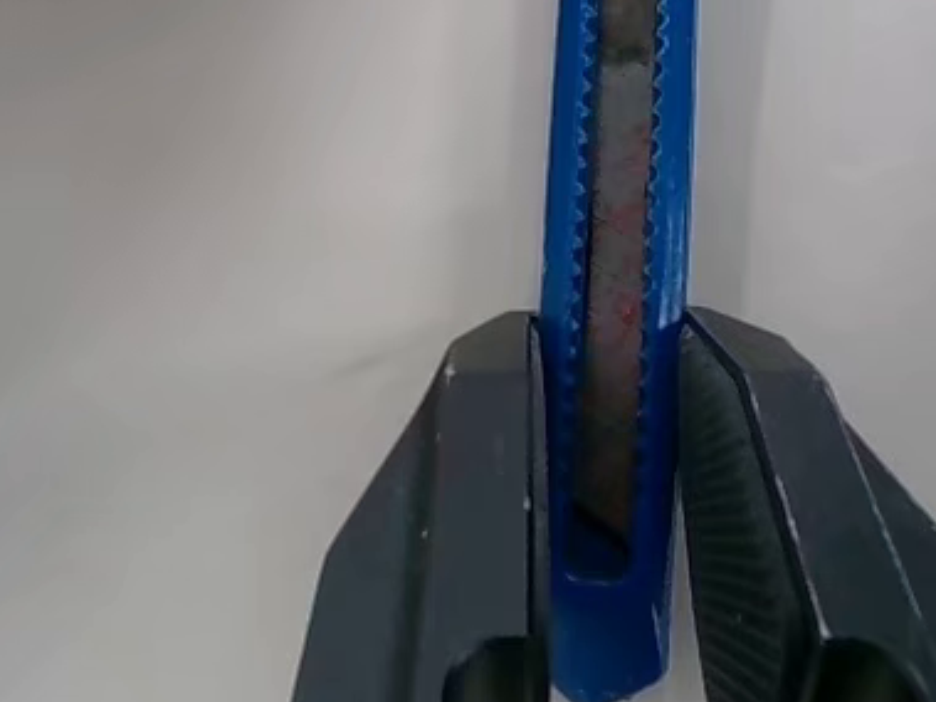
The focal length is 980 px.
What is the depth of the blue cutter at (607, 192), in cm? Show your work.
Physical size ≈ 1.4 cm
Endpoints: (546, 189), (689, 198)
Size in pixels = √((689 - 546)² + (198 - 189)²) = 143 px
Distance = focal length × physical size / size in pixels = 980 × 1.4 / 143 = 9.6 cm
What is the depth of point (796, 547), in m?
0.063
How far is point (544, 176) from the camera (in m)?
0.103
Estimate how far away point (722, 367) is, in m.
0.084
